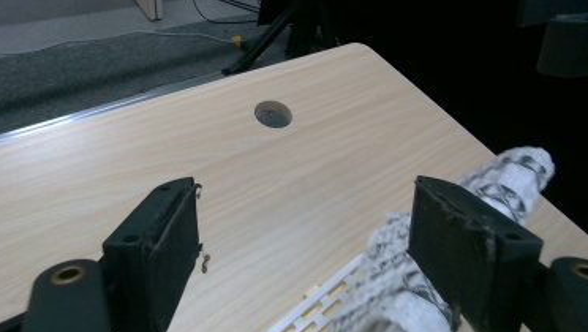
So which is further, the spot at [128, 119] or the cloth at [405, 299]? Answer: The spot at [128, 119] is more distant.
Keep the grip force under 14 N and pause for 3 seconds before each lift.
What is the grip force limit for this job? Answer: The grip force must stay under 14 N.
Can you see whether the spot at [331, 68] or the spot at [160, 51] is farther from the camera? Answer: I think the spot at [160, 51].
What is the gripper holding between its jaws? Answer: Nothing, the jaws are open
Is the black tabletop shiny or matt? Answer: The tabletop is light wood, not black
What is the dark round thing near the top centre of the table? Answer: A hole in the tabletop
